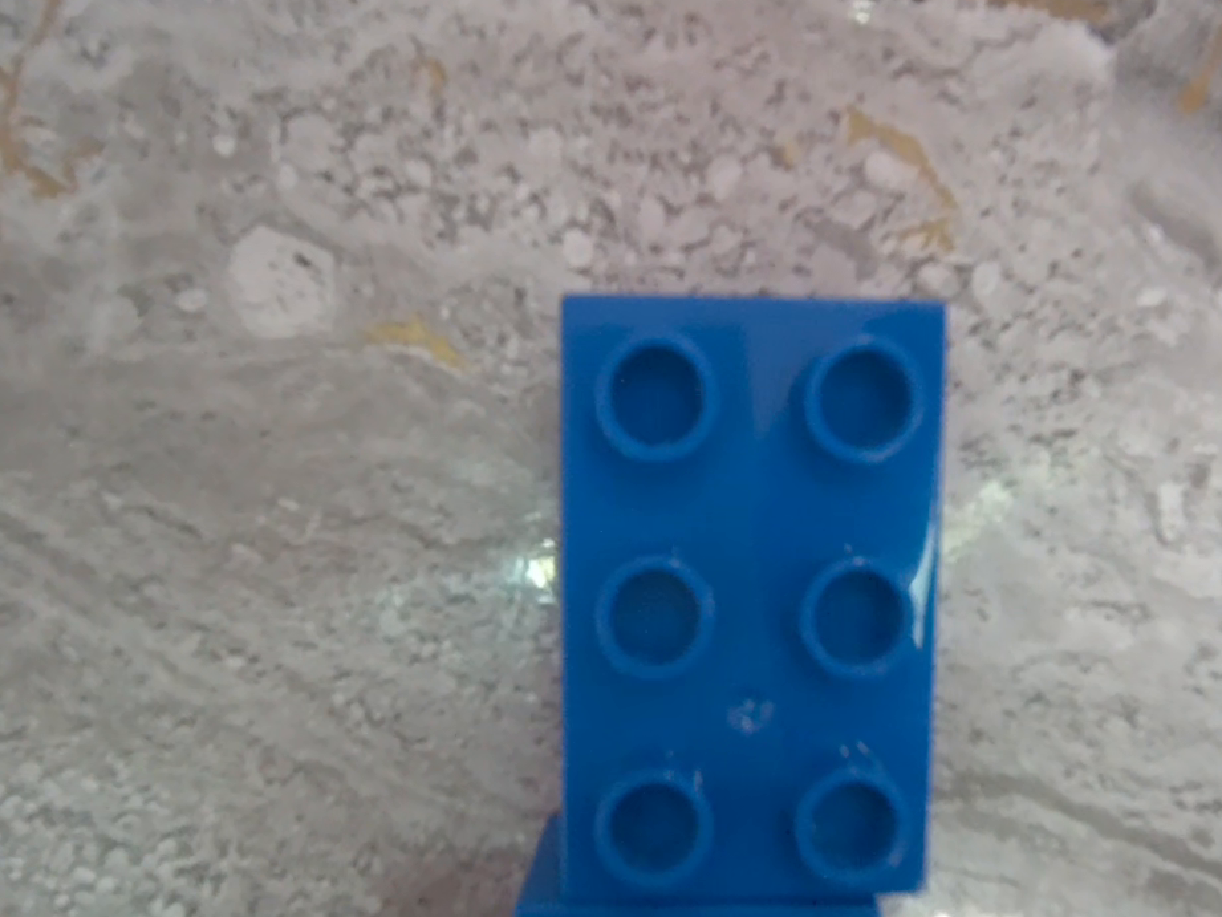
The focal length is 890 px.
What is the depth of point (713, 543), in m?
0.071
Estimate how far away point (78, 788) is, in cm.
9.2
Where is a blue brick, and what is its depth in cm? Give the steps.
Pixel: (754, 418)
Edges: (561, 596), (932, 605)
Span in the image = √((932 - 561)² + (605 - 596)²) = 371 px
Real span ≈ 3.0 cm
Distance from the camera = focal length · real span / span in the image = 890 · 3.0 / 371 = 7.2 cm
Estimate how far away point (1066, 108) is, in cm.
9.1
